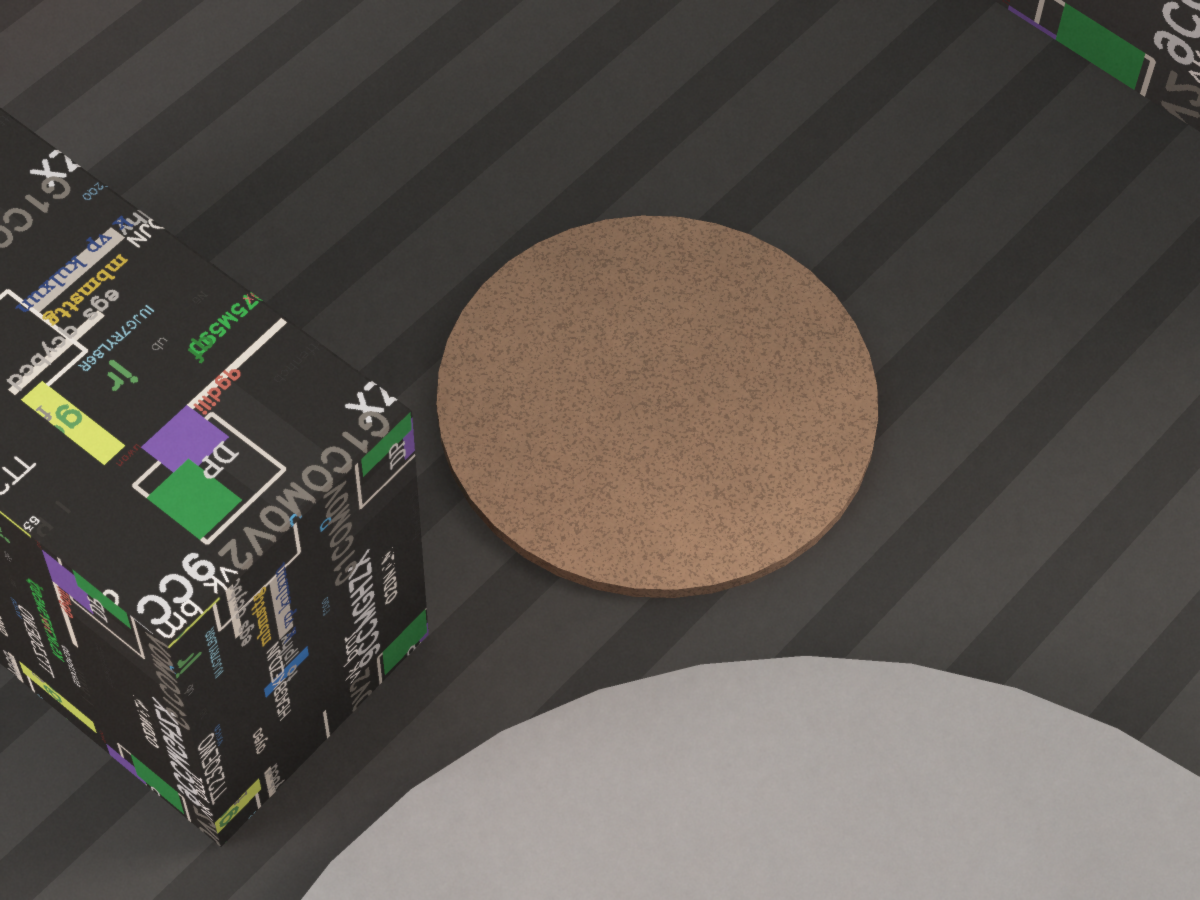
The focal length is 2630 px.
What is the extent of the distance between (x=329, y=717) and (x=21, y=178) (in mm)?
132

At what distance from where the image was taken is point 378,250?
0.641 meters

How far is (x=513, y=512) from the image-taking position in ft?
1.967

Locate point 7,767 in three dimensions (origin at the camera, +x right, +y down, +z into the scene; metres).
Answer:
(-0.128, 0.069, 0.569)

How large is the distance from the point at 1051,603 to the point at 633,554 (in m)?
0.095

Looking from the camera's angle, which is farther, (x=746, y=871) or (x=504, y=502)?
(x=504, y=502)

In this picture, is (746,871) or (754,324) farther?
(754,324)

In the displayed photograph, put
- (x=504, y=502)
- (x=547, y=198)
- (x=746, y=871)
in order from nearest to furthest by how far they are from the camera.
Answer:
1. (x=746, y=871)
2. (x=504, y=502)
3. (x=547, y=198)

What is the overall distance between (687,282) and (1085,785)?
0.521 ft

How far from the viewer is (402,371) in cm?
62.3

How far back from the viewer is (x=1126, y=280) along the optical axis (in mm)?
641

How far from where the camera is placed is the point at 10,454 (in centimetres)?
49.8

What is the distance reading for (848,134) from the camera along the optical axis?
2.174 ft

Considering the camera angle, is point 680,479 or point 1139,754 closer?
point 1139,754

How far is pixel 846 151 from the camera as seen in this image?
0.660 metres

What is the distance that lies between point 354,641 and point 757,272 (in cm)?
14.8

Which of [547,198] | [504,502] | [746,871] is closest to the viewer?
[746,871]

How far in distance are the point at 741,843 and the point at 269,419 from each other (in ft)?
0.452

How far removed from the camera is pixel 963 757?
1.829 feet

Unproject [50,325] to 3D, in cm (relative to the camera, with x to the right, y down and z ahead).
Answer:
(-10.7, -2.4, 51.3)

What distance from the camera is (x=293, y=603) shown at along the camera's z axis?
51.4cm

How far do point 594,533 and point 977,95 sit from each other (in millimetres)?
164

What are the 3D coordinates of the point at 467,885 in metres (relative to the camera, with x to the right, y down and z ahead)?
(-0.027, 0.090, 0.542)
